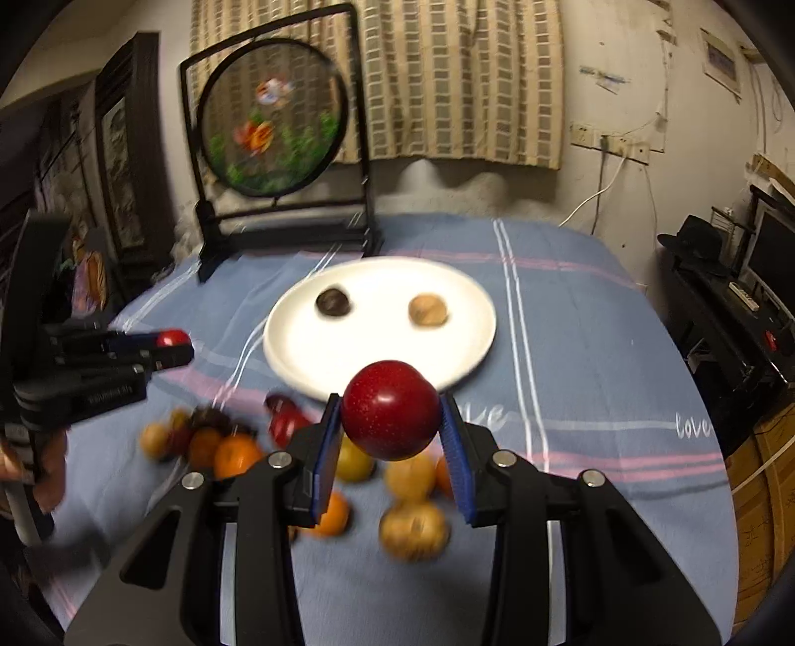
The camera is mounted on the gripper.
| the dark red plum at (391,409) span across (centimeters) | 3.7 |
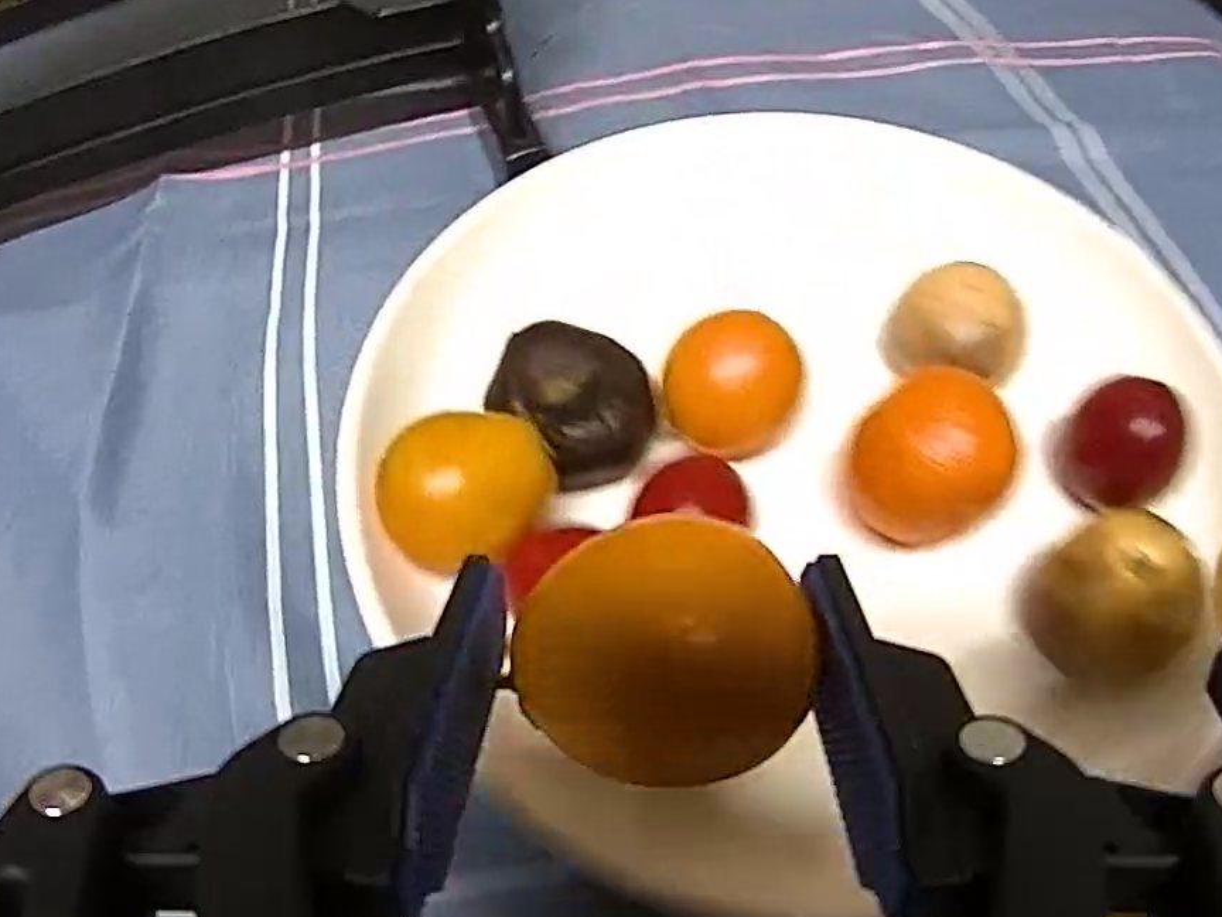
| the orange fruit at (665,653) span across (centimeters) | 3.8 |
